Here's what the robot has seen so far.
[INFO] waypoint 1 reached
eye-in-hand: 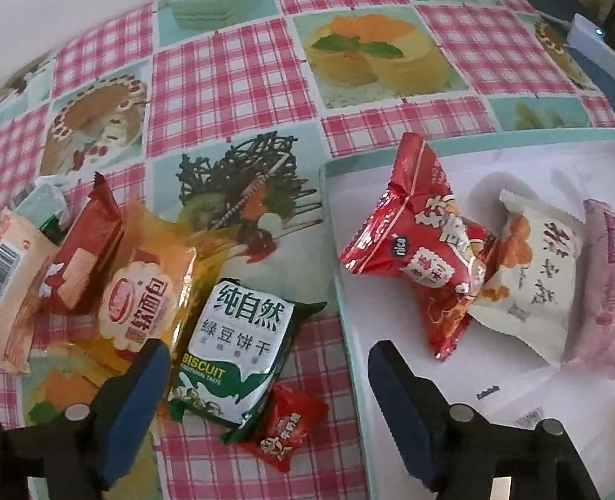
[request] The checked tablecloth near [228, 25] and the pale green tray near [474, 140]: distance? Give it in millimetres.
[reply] Around 229 mm
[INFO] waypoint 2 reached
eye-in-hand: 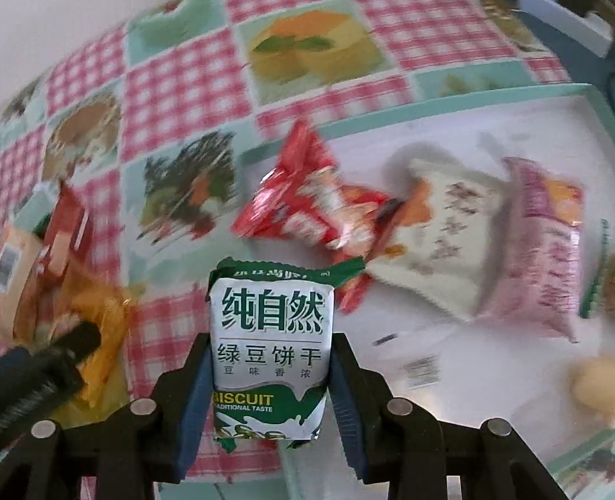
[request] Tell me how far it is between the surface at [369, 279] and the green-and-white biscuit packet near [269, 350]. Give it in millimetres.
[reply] Around 99 mm
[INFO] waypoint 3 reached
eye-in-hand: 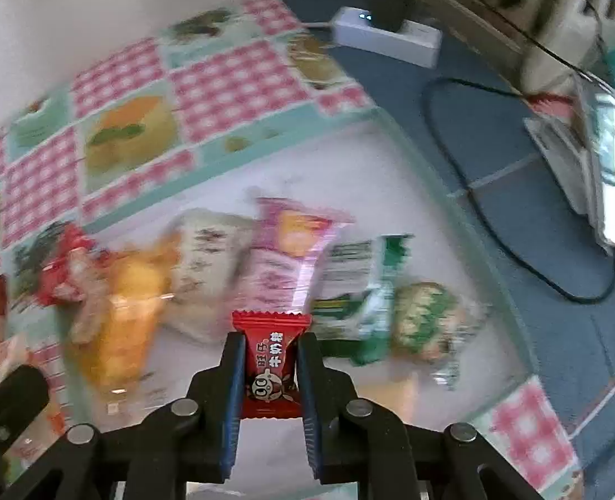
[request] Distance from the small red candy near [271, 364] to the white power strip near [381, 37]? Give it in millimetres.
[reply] Around 346 mm
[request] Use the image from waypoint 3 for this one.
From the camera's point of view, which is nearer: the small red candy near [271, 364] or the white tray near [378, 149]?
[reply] The small red candy
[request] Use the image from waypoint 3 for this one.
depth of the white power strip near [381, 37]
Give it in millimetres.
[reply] Around 312 mm
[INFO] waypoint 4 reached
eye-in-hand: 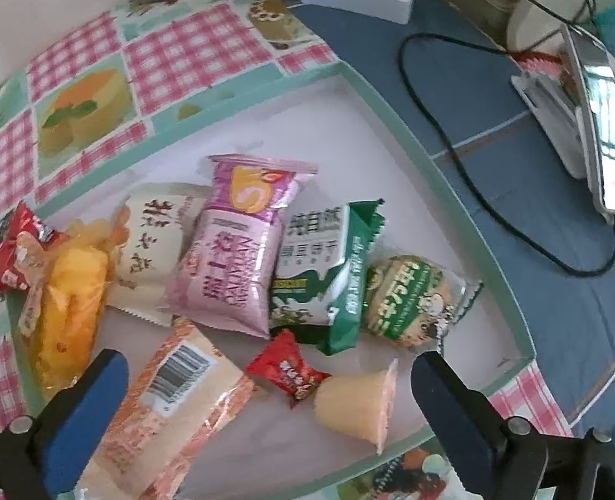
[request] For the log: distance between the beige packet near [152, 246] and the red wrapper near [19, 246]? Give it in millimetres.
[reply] Around 98 mm
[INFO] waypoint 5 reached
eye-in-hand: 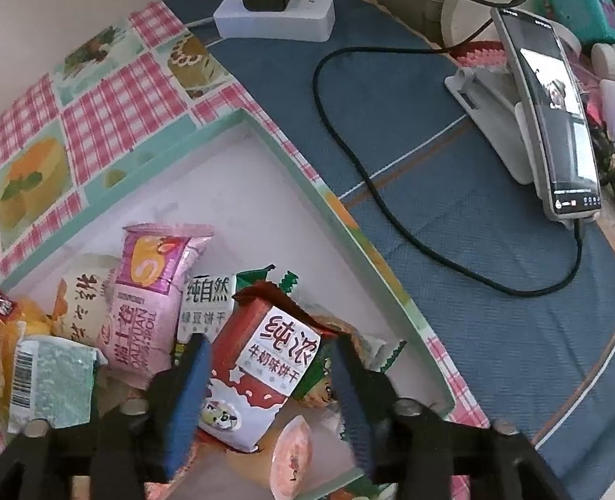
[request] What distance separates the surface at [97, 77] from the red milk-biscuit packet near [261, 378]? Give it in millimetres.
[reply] Around 360 mm
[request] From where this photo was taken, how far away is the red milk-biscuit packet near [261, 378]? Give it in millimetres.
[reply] Around 140 mm
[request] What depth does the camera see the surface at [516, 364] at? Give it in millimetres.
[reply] Around 182 mm
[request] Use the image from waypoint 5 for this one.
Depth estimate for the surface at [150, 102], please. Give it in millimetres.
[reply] Around 276 mm
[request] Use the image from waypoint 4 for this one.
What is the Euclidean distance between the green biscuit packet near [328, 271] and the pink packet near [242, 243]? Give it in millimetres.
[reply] Around 45 mm
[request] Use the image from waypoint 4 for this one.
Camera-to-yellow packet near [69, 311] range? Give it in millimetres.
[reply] Around 146 mm
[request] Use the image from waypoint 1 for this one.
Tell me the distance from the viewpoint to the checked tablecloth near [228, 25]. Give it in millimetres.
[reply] Around 254 mm
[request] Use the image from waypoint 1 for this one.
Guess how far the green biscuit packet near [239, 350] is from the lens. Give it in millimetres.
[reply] Around 146 mm
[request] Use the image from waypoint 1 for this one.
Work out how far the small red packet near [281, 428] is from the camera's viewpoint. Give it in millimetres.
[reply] Around 142 mm
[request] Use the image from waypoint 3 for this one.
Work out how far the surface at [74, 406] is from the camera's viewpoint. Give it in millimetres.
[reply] Around 180 mm
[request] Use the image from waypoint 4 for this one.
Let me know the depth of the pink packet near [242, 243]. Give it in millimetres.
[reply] Around 168 mm
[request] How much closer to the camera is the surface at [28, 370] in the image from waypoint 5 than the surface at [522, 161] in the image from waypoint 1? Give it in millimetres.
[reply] 56 mm
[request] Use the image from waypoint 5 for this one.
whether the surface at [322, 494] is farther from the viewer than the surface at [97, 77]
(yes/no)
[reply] No
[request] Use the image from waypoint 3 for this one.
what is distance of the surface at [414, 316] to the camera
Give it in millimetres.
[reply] Around 200 mm
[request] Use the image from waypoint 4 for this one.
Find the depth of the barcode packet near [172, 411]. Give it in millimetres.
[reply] Around 132 mm
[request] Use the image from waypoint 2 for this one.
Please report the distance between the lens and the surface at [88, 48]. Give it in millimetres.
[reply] Around 304 mm
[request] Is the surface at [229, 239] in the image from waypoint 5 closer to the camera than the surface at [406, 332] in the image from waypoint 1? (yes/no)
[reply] No
